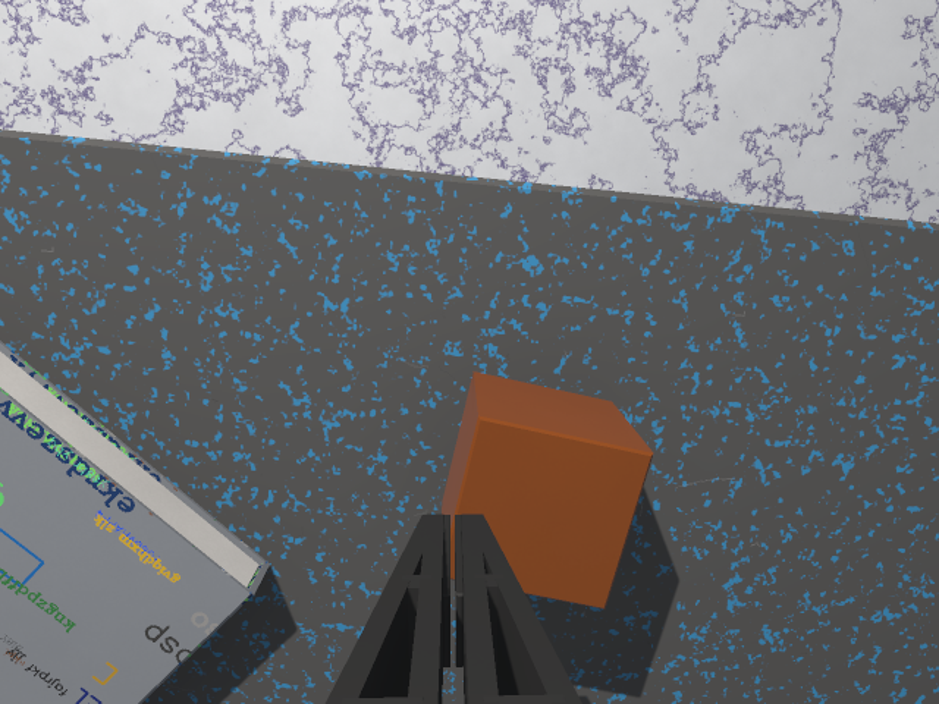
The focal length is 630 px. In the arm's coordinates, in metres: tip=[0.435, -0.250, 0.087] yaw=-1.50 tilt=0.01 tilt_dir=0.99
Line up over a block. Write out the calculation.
Block: at (549, 484)
Going straight down, the gripper lands at: (453, 428)
Error right in the picture ≈ 0.022 m
Error up in the picture ≈ 0.000 m
Picture right, in the arm's axes = (cos(yaw), sin(yaw)) = (cos(-1.50), sin(-1.50)) = (0.071, -0.997)
Picture up, in the arm's axes = (-sin(yaw), cos(yaw)) = (0.997, 0.071)
Move = error right * picture right + error up * picture up = 0.022 * (0.071, -0.997) + 0.000 * (0.997, 0.071) = (0.002, -0.022) m
New position = tip + move = (0.435, -0.250) + (0.002, -0.022) = (0.437, -0.272) m
Length of the move = sqrt(0.002^2 + (-0.022)^2) = 0.022 m
Already lined up (within 0.02 m)? 0.022 >= 0.02, so no
